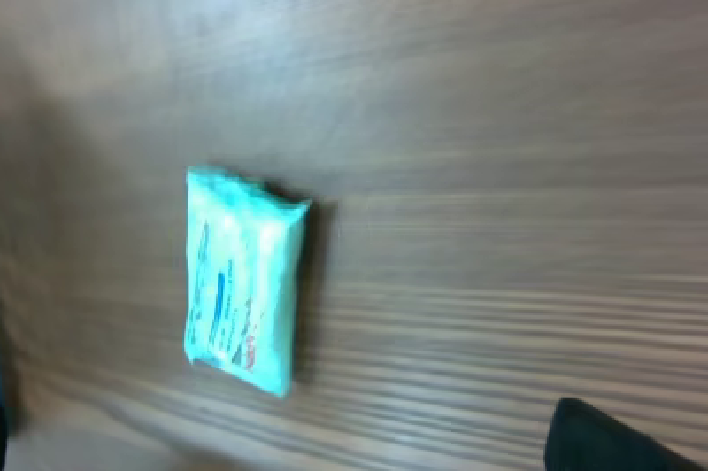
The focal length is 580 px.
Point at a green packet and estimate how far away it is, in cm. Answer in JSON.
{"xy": [243, 223], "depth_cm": 31.2}
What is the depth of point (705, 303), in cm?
22.7
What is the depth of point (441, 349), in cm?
29.3
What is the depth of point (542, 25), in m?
0.24
